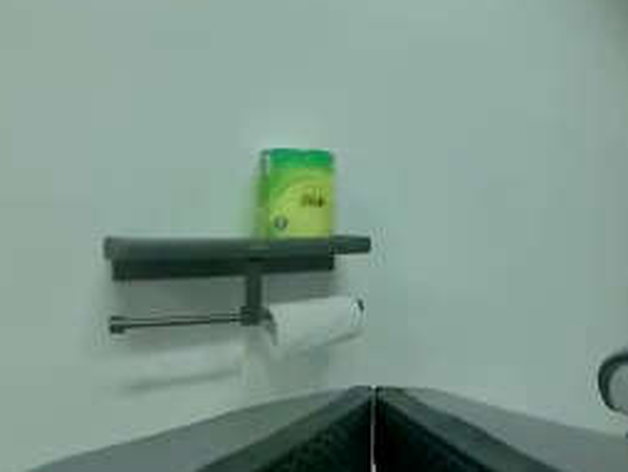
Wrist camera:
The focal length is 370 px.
Let me know whether the green container exceeds 3 cm in width.
Yes.
How long would a straight line from the toilet paper roll @ (305,324) to the green container @ (295,179) be? No need to be exact.
16 cm.
Give the depth of the green container relative to the camera. No need to be exact.
40 cm.
